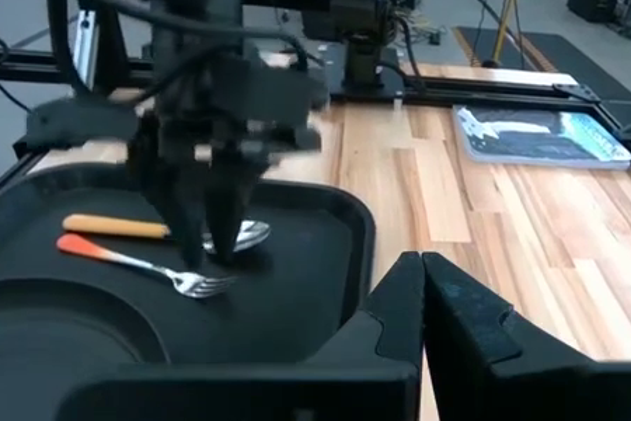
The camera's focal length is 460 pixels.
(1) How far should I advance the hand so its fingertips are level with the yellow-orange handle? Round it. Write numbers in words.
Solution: Twenty-seven centimetres
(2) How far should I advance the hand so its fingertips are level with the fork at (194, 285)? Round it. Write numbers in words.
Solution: Twenty-two centimetres
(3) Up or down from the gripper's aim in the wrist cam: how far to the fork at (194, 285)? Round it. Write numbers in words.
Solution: Down by fifteen centimetres
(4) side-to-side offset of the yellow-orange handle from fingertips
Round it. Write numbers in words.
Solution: Left by twenty-eight centimetres
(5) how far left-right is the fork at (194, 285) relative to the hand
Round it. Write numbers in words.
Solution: Left by sixteen centimetres
